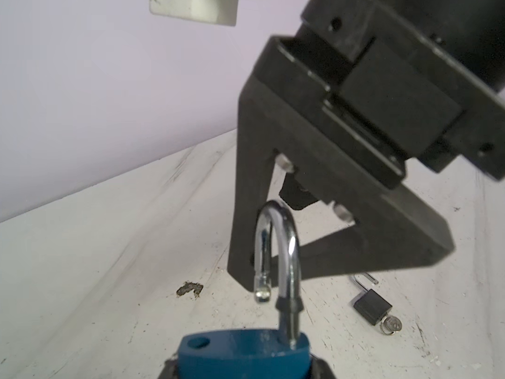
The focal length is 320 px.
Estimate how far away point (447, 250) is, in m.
0.077
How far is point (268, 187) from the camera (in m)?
0.101
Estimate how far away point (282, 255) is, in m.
0.091
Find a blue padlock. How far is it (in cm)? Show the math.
Location: (241, 369)
Endpoints: (180, 344), (306, 337)
Span in pixels = sqrt((306 - 180)^2 + (344 - 337)^2) = 126 px
Physical span ≈ 3.6 cm
Depth = focal length * physical span / span in pixels = 320 * 3.6 / 126 = 9.1 cm
